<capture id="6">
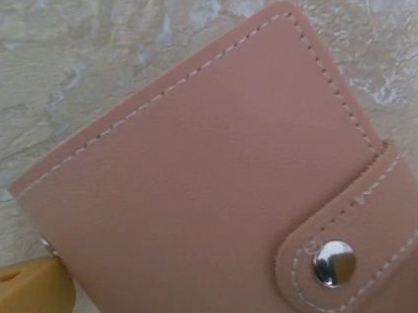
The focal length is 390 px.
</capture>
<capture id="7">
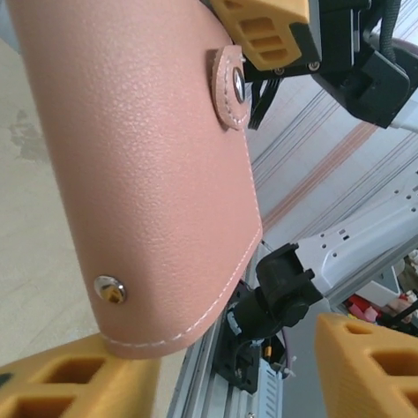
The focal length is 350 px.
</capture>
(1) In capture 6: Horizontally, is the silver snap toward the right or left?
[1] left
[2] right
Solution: 2
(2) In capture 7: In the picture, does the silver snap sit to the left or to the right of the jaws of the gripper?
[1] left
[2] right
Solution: 1
